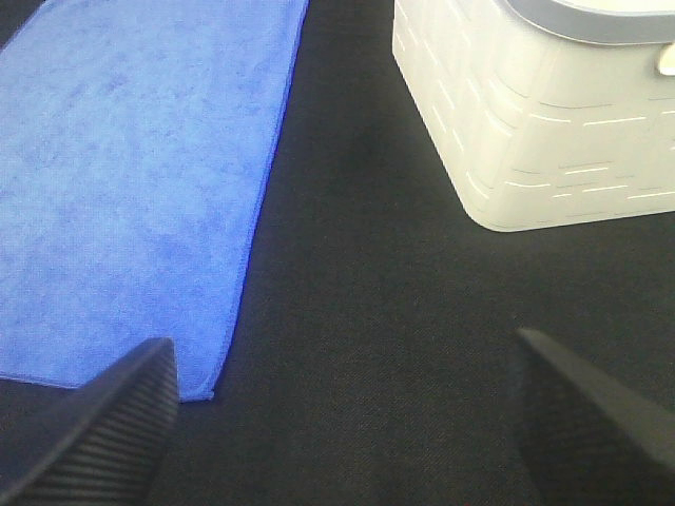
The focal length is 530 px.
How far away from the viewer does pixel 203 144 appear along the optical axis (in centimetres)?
50.6

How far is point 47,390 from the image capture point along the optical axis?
0.34 m

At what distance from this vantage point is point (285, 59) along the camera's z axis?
0.59 meters

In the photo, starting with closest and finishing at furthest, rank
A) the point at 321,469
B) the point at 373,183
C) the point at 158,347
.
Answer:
the point at 158,347 < the point at 321,469 < the point at 373,183

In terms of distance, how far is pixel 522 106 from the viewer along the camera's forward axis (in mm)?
333

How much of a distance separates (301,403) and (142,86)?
38.4 cm

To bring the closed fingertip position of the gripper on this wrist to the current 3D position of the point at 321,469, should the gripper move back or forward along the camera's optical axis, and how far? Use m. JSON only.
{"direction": "forward", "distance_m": 0.199}

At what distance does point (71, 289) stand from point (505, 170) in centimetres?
33.0

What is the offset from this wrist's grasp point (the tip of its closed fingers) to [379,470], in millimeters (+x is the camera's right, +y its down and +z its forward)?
(25, 111, 200)

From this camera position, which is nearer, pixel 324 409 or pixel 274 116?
pixel 324 409

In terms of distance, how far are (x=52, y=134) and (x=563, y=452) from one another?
53.7 cm

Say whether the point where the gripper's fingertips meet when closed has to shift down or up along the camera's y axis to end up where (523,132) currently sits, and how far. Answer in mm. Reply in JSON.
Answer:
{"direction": "up", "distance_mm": 98}

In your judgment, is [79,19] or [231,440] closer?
[231,440]

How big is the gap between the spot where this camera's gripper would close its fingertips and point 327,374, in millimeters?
246

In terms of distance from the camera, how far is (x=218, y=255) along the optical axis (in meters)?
0.42

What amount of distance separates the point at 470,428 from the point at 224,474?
0.509ft

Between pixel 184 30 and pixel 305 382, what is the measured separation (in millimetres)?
465

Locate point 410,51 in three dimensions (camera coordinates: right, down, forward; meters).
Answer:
(0.073, -0.184, 0.532)

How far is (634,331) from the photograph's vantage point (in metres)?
0.38

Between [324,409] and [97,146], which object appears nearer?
[324,409]

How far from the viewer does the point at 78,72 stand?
571 mm

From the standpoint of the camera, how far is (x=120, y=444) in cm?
9.1

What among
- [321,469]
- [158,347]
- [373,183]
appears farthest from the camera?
[373,183]

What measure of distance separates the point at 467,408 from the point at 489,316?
0.241ft

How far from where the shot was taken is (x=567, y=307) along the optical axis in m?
0.40

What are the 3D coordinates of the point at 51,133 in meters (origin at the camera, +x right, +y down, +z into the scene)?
(-0.275, -0.097, 0.511)

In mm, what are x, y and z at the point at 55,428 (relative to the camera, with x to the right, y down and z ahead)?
(-43, 29, 81)
